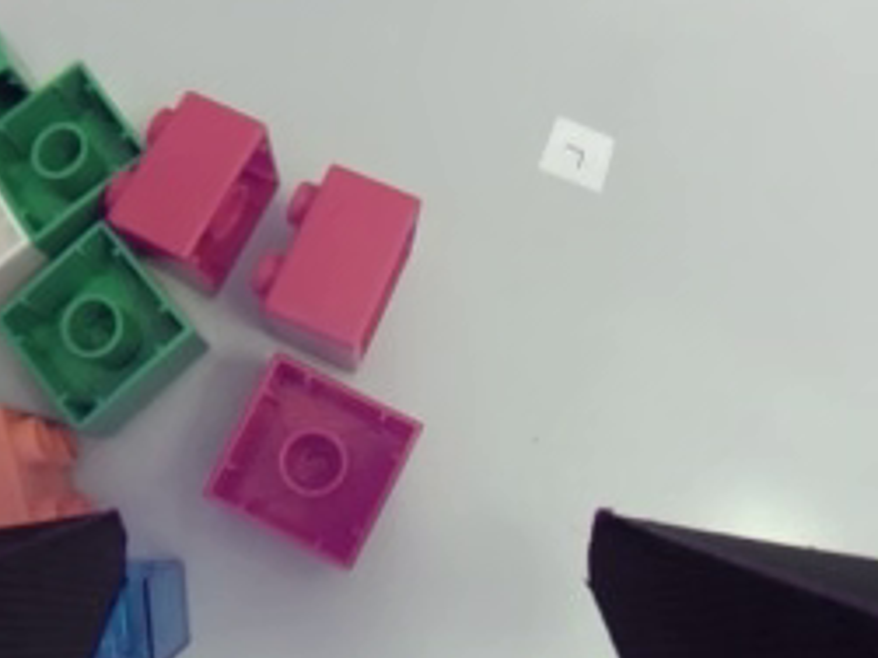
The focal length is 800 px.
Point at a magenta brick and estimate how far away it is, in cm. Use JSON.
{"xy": [313, 460], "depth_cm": 15.4}
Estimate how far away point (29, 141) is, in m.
0.169
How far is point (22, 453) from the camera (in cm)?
14.3
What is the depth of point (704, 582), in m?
0.076
